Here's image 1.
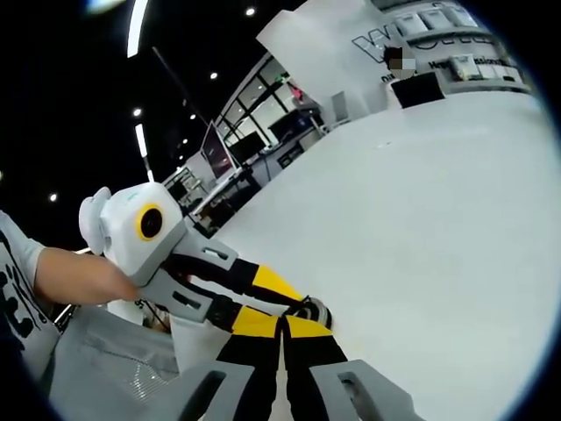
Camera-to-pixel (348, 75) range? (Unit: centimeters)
154
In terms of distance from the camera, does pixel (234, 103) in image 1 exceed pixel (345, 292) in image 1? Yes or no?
yes
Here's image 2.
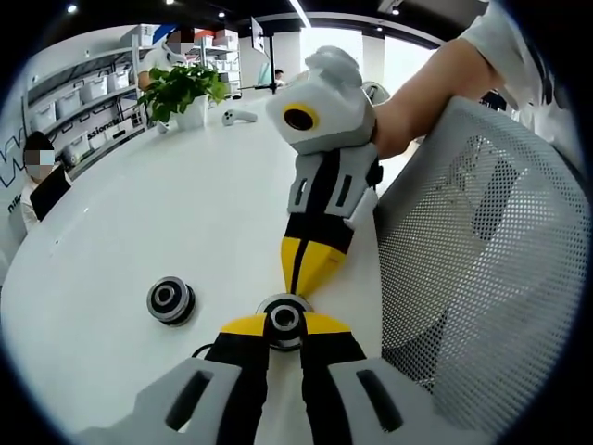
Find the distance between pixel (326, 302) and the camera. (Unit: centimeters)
15
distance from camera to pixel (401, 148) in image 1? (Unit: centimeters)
31
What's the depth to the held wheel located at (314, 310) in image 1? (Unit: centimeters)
14
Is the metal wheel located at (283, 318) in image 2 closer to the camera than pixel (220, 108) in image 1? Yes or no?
yes
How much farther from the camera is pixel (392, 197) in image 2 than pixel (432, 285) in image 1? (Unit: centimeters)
12
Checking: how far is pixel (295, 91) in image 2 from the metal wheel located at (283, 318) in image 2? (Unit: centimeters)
16
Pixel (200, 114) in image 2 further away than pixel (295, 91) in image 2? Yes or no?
yes
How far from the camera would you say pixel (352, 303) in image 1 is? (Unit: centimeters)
14
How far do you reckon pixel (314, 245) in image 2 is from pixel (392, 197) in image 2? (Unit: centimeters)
15
